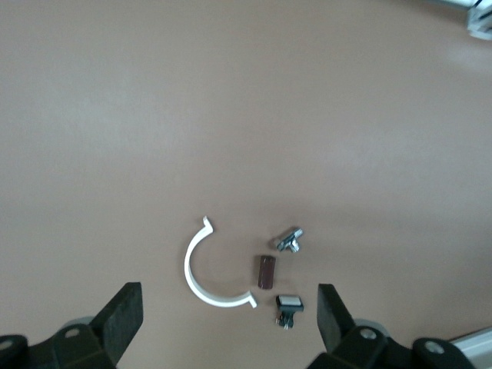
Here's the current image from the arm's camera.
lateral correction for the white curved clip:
left
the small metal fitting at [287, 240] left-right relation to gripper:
right
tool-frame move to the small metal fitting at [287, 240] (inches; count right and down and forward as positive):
(3.4, 3.0, 16.1)
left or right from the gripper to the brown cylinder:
right
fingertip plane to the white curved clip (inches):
15.6
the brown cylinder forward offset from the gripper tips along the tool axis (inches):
15.7
